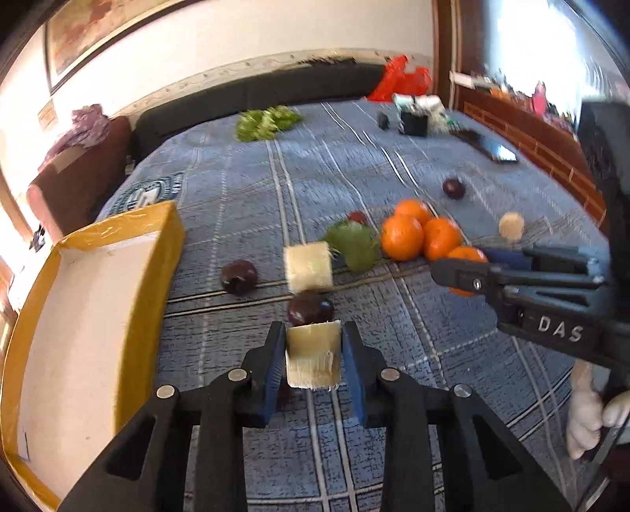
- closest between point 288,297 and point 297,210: Point 288,297
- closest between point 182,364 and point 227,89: Point 182,364
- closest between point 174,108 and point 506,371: Point 506,371
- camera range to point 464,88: 88.9 cm
